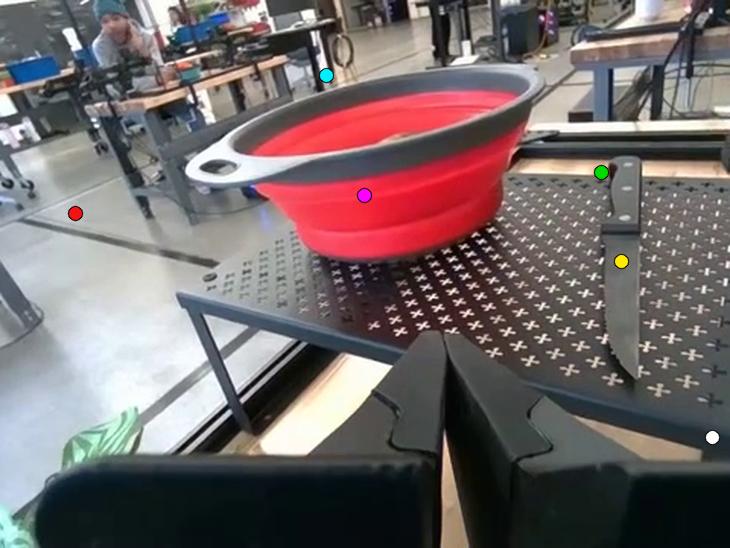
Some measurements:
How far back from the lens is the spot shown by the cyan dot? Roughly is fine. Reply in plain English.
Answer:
From the viewpoint of this photo, the spot shown by the cyan dot is 4.8 m away.
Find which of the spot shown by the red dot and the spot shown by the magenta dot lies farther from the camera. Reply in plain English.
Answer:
Between the spot shown by the red dot and the spot shown by the magenta dot, the more distant from the lens is the spot shown by the red dot.
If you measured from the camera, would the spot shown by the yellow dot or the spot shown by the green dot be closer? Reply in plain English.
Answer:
In the comparison between the spot shown by the yellow dot and the spot shown by the green dot, the closer to the camera is the spot shown by the yellow dot.
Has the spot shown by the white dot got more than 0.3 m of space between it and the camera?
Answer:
no
